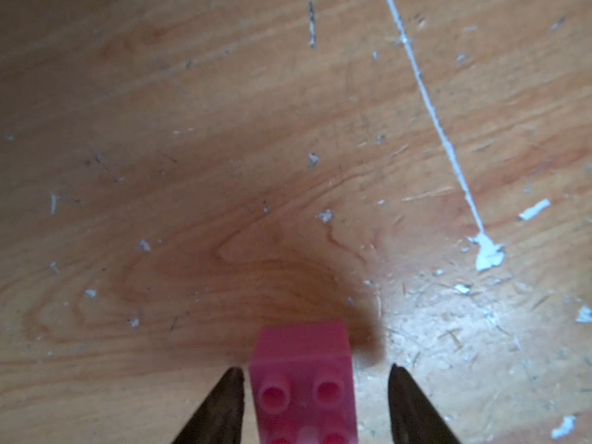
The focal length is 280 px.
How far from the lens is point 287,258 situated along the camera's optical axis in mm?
101

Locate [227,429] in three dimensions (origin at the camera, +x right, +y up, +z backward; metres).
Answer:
(-0.020, -0.057, -0.084)

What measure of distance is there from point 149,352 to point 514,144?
14.7 centimetres

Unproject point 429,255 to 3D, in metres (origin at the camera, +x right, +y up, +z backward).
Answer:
(0.048, -0.011, -0.098)

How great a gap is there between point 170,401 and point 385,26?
5.81 inches

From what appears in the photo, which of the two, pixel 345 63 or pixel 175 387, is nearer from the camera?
pixel 345 63

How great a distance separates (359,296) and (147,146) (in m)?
0.09

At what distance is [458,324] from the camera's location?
10.2 centimetres

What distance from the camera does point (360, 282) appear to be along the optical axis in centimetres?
10.1

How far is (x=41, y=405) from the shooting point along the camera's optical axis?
0.12m

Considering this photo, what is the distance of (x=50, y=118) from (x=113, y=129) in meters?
0.02

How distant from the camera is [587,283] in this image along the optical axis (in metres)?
0.10

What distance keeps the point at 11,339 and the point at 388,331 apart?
0.464ft

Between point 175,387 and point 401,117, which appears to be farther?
point 175,387

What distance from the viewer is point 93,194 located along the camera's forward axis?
101mm

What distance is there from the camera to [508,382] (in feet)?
0.34

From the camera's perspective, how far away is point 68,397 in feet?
0.38

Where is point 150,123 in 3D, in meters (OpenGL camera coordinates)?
(-0.048, 0.030, -0.096)

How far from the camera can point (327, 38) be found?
0.290 feet

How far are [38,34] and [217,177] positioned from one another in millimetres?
68
